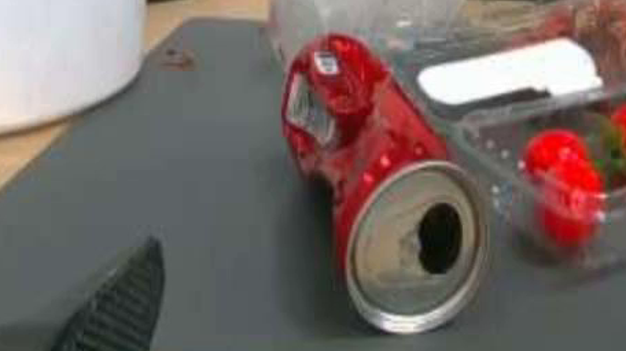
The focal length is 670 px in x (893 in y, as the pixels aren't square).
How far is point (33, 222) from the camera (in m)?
0.301
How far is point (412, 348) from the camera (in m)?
0.240
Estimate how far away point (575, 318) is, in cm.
25.9
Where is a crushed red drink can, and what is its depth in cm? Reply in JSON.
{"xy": [409, 213], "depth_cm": 23.2}
